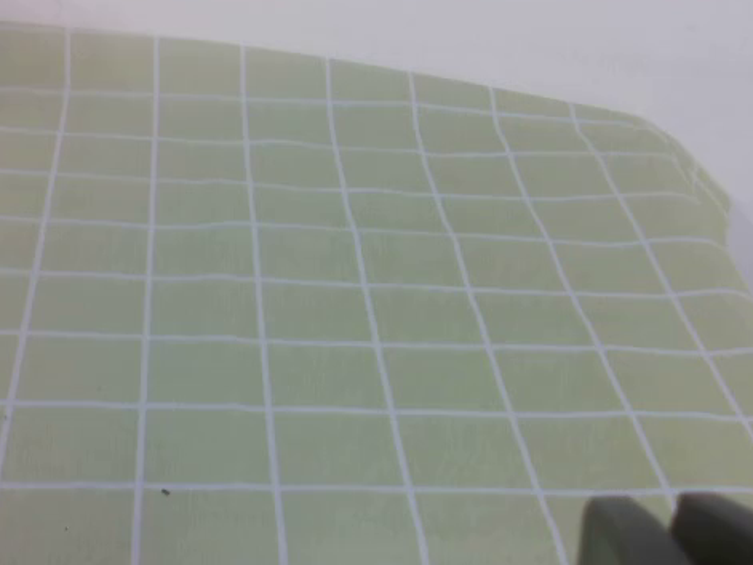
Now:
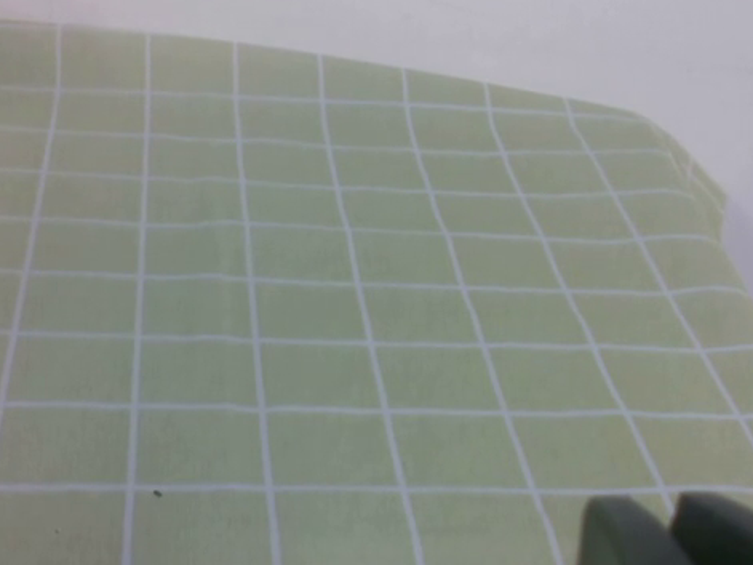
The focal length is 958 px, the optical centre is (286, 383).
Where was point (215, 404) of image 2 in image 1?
[222, 403]
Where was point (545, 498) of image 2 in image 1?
[550, 499]
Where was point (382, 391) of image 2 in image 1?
[388, 391]
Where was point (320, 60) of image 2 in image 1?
[327, 62]
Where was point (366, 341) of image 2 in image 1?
[373, 342]
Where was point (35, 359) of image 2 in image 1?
[45, 358]
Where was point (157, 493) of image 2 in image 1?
[165, 492]
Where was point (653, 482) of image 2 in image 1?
[657, 483]
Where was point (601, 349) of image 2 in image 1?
[606, 351]
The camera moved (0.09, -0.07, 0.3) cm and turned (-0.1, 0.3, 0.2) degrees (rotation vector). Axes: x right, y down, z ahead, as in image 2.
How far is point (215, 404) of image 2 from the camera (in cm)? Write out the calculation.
In image 1: (222, 403)
Lens distortion: small
With the camera's turn undone = (222, 403) rotated by (0.1, -0.3, -0.2) degrees = (217, 402)
Shift in x = 217 - 215 = 2 px, too small to triangulate
Estimated depth ≈ 37.0 cm
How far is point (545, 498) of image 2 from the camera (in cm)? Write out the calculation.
In image 1: (550, 499)
Lens distortion: small
With the camera's turn undone = (550, 499) rotated by (0.1, -0.3, -0.2) degrees = (545, 496)
Shift in y = 496 - 498 = -2 px, too small to triangulate
Estimated depth ≈ 35.9 cm
